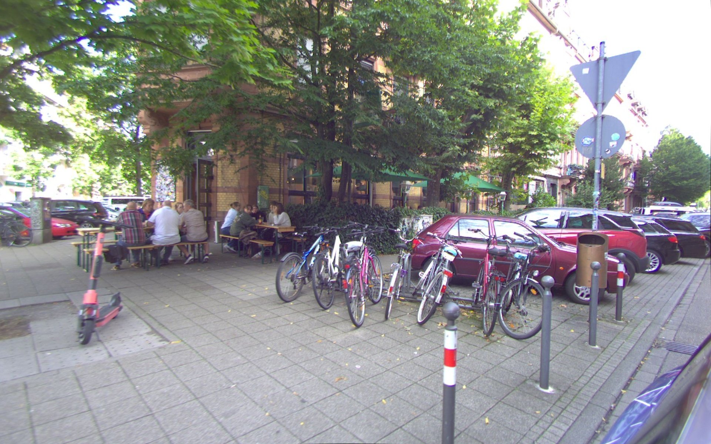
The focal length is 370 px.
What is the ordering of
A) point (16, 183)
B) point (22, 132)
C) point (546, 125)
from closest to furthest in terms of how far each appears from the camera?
point (22, 132) < point (546, 125) < point (16, 183)

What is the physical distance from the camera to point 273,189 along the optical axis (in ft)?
41.4

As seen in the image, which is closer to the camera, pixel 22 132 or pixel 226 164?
pixel 226 164

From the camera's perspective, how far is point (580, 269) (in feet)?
16.2

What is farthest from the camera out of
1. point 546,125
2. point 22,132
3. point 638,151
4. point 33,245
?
point 638,151

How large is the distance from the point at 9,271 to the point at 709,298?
1295 cm

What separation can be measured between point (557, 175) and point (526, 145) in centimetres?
1847

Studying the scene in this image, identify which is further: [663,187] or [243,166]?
[663,187]

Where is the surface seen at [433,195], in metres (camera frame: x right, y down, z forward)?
(3.21, -0.84, 14.31)

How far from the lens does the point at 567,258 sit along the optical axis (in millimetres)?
6200

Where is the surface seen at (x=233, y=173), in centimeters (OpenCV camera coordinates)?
(-384, -140, 1208)

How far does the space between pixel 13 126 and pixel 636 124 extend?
230 feet

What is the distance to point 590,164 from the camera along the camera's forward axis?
109 ft

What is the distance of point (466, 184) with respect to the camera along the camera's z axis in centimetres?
1398

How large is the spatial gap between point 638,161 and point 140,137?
70167 mm

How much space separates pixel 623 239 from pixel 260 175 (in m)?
9.97

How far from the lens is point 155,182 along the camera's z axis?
12.8 metres

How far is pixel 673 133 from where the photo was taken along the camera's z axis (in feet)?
166

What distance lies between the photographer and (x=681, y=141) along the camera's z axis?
49932 millimetres

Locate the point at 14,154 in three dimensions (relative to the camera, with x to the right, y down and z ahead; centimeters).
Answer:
(-3074, -557, 3366)

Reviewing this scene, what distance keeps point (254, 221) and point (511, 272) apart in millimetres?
6094

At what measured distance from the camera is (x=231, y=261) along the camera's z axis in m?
8.28
